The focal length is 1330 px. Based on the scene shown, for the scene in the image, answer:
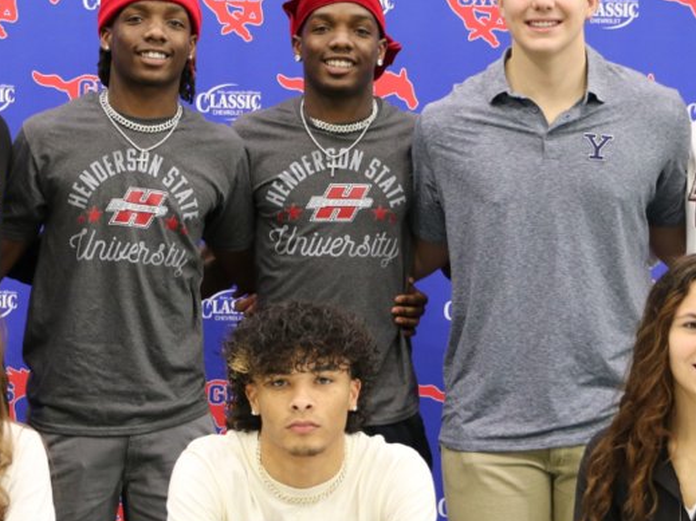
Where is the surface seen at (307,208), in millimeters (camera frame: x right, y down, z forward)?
(-109, -141, 3574)

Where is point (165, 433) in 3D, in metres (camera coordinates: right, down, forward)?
(-0.47, 0.44, 3.39)

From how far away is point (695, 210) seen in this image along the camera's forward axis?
3.44 metres

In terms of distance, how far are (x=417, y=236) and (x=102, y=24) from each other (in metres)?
1.05

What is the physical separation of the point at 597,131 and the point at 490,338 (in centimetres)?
58

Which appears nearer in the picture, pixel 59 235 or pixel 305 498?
pixel 305 498

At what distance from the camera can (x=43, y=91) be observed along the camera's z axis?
14.5 feet

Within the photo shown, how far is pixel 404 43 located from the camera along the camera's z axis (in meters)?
4.52

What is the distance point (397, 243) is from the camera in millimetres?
3610

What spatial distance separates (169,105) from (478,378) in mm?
1105

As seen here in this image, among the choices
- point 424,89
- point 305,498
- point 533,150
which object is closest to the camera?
point 305,498

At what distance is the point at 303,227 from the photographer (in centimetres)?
357

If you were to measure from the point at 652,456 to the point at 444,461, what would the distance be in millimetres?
744

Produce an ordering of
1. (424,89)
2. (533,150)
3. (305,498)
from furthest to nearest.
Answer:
(424,89) > (533,150) > (305,498)

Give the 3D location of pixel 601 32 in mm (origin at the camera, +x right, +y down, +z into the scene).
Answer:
(868, -783, 4611)

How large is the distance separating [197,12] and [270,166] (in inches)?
18.3

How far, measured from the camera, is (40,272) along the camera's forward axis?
3464 millimetres

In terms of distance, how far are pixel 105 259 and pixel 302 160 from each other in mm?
621

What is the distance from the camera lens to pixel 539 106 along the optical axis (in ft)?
11.1

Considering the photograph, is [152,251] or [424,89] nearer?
[152,251]

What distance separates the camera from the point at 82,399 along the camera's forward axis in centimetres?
338

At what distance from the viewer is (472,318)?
332 cm

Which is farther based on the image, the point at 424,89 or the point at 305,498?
the point at 424,89
